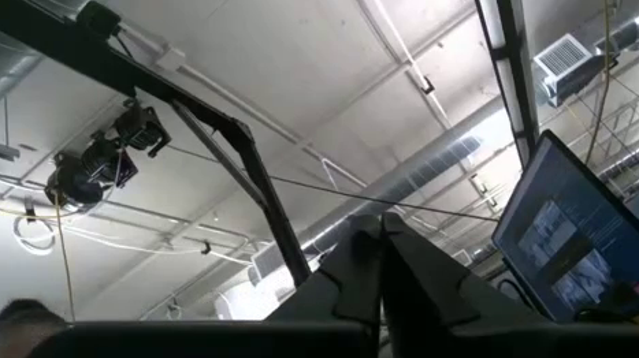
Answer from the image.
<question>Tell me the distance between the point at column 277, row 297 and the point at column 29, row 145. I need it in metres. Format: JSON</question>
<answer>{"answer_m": 2.477}</answer>
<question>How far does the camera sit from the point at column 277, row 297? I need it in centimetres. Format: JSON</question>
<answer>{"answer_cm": 420.6}</answer>
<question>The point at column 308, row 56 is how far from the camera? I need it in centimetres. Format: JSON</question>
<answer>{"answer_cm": 274.5}</answer>
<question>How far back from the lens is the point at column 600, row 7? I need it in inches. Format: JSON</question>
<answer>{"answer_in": 130.1}</answer>
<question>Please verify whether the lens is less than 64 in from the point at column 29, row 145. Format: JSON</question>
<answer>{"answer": false}</answer>
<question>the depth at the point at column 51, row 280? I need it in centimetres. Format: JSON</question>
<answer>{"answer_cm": 333.0}</answer>
